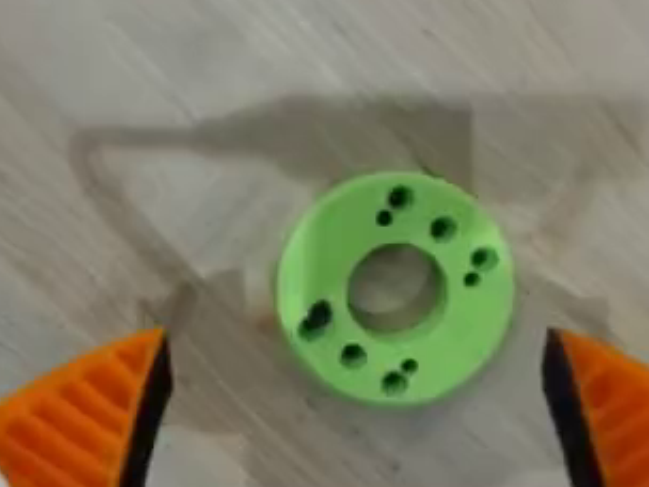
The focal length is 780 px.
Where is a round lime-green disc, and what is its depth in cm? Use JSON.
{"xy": [400, 368], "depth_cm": 29.4}
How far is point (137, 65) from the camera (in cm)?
28.2
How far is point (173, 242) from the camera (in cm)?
29.7
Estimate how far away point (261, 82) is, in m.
0.287
